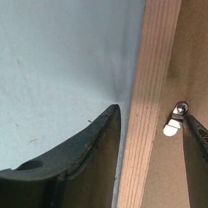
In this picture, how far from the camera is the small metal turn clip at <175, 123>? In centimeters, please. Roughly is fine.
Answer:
15 centimeters
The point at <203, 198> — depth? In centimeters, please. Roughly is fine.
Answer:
7 centimeters
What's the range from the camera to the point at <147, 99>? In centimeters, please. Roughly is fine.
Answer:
14 centimeters
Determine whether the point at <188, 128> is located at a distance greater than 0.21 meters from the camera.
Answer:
no
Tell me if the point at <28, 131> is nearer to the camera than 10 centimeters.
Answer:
no
